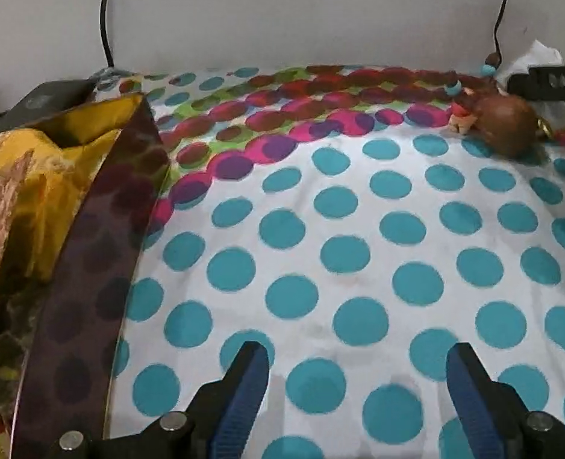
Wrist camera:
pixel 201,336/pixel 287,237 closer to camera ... Pixel 201,336.
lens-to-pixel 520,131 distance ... 19.3 cm.
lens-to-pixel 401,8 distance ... 27.1 cm.
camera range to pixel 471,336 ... 14.1 cm.
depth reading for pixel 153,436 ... 7.0 cm.
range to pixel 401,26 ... 28.4 cm.
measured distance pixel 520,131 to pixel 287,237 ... 16.1 cm.
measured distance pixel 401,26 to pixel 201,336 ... 29.6 cm.
